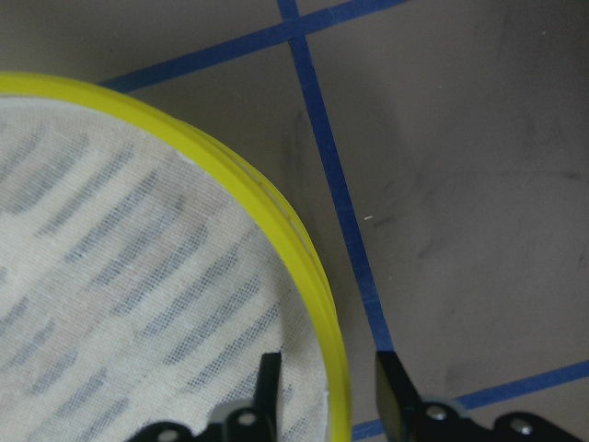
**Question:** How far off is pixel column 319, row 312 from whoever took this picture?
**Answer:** 12.7 centimetres

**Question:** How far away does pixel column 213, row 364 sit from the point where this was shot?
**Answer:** 16.4 centimetres

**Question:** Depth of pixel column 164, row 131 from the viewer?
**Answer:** 12.2 centimetres

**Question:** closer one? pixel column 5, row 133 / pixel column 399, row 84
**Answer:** pixel column 5, row 133

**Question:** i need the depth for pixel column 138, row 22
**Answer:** 23.9 centimetres

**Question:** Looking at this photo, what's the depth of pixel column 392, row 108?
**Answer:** 24.1 centimetres

